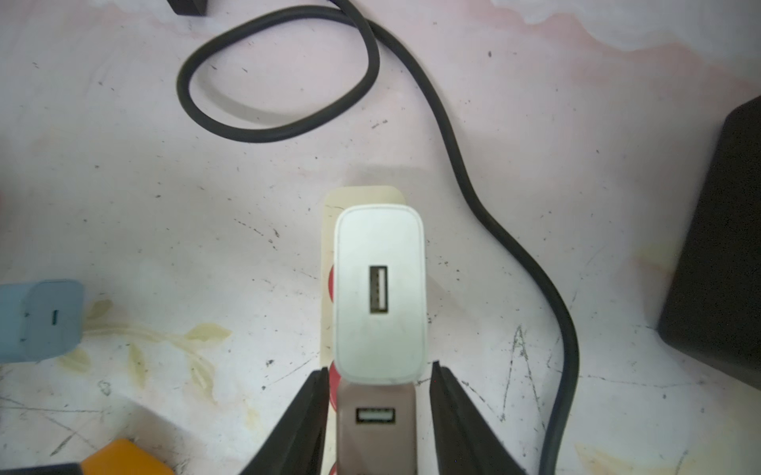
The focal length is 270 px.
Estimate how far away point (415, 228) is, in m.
0.076
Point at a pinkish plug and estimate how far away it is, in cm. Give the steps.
Pixel: (377, 443)
Endpoints: (337, 427), (415, 427)
Apparent span = 415 - 337 = 78 px
True span ~ 2.4 cm
Distance = focal length * true span / apparent span = 270 * 2.4 / 78 = 8.3 cm
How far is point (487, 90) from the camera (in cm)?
17.6
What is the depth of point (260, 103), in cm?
18.2
